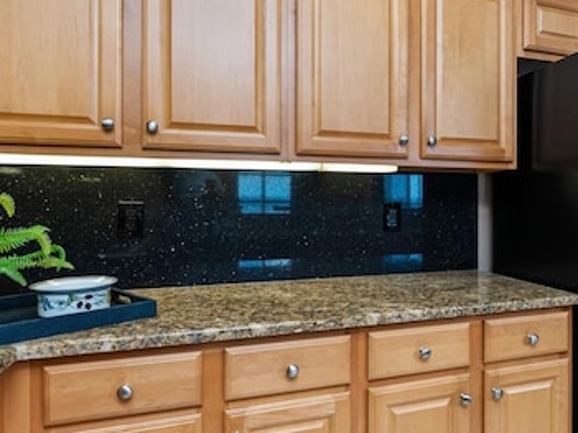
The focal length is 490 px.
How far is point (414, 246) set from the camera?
2146 millimetres

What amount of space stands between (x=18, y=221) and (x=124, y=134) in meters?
0.52

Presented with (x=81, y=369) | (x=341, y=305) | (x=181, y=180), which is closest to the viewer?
(x=81, y=369)

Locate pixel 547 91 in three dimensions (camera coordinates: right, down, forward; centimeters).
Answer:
(100, -49, 175)

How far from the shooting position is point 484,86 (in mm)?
1811

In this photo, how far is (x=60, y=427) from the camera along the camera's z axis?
1330mm

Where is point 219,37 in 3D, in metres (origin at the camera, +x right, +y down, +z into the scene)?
(-0.21, -0.58, 1.65)

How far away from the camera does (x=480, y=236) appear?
2181mm

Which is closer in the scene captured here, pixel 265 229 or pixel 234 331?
pixel 234 331

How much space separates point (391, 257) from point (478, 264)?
1.43 feet

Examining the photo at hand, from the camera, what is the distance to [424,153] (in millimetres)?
1793

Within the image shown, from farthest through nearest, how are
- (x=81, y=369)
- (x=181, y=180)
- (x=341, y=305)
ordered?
1. (x=181, y=180)
2. (x=341, y=305)
3. (x=81, y=369)

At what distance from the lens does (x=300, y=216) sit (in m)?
2.04

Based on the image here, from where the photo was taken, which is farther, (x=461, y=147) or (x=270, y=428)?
(x=461, y=147)

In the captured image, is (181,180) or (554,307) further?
(181,180)

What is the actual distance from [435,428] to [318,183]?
1.03 metres

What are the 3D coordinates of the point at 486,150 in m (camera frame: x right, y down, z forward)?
(0.78, -0.26, 1.83)

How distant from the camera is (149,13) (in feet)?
5.29

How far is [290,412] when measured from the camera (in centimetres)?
142

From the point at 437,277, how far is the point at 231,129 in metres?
1.05

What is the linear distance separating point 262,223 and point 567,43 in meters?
1.48

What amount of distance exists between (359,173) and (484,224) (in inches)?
25.7

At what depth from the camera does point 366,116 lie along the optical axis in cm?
174
